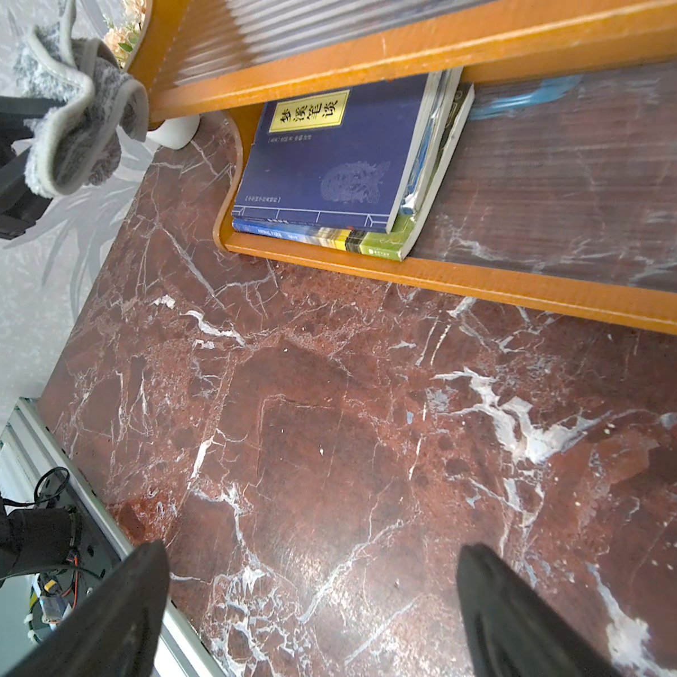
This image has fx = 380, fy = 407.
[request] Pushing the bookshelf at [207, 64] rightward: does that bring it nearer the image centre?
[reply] Yes
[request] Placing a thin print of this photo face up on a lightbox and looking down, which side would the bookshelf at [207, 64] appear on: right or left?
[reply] Left
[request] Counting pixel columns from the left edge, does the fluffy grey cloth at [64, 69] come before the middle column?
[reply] Yes
